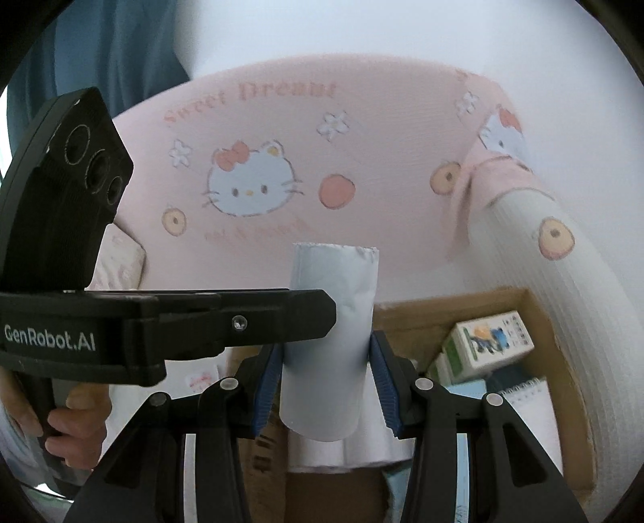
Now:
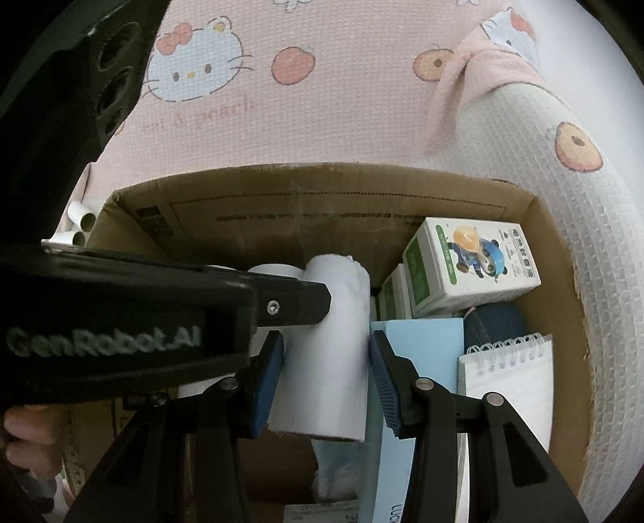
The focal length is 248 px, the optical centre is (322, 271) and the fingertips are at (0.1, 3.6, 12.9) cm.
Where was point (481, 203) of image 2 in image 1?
[490, 306]
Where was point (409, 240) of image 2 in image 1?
[446, 338]
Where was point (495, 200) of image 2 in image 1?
[499, 300]
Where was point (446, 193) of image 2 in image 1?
[467, 307]
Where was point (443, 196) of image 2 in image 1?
[465, 307]
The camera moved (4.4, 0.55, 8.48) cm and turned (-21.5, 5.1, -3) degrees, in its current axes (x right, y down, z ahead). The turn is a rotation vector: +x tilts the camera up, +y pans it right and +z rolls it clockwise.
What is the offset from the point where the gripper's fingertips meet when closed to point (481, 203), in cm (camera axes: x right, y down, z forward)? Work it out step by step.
Match in image 1: (490, 306)
Lens distortion: too large to triangulate
Depth by eye ≈ 12.6 cm
Right of the camera ≈ 9.8 cm
Down from the camera ≈ -4.2 cm
From the fingertips = (right, down, depth) - fingertips = (9.8, -4.2, 12.6) - (0.1, 3.6, 12.9) = (9.7, -7.8, -0.3) cm
Between the fingers? no
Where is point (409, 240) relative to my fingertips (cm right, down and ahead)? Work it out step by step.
Match in image 1: (446, 338)
Lens distortion: too large to triangulate
Depth by eye ≈ 15.2 cm
Right of the camera ≈ 5.6 cm
Down from the camera ≈ -2.0 cm
From the fingertips = (right, down, depth) - fingertips = (5.6, -2.0, 15.2) - (0.1, 3.6, 12.9) = (5.5, -5.6, 2.3) cm
Between the fingers? no
